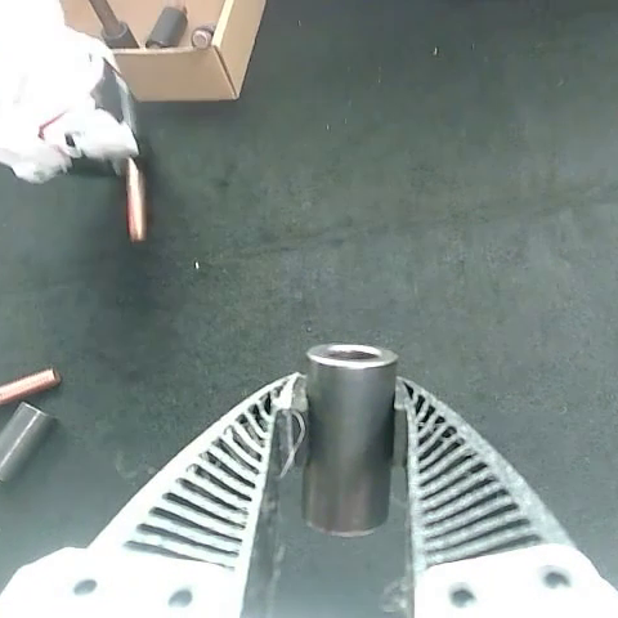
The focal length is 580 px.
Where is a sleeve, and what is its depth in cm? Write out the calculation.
Location: (348, 451)
Edge pixels: (308, 439), (393, 441)
Size in the image = √((393 - 308)² + (441 - 439)²) = 85 px
Real size ≈ 1.9 cm
Distance = focal length · real size / size in the image = 580 · 1.9 / 85 = 13.0 cm
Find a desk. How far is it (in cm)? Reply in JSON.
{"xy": [569, 232], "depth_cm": 29.8}
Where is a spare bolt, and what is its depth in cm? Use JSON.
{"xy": [3, 393], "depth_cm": 28.1}
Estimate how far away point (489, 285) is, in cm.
28.9
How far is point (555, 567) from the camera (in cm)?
8.1
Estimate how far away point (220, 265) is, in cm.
31.4
